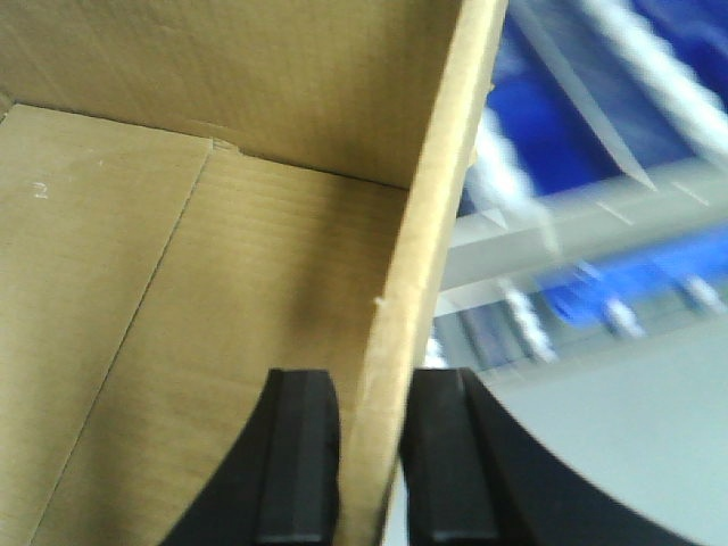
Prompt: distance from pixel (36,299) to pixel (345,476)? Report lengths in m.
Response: 0.292

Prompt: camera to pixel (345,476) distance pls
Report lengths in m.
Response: 0.093

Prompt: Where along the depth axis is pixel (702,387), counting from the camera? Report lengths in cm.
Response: 111.6

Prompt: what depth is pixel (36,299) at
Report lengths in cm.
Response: 32.1

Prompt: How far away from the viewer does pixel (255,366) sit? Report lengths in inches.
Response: 11.4

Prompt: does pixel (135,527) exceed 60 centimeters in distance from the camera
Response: no

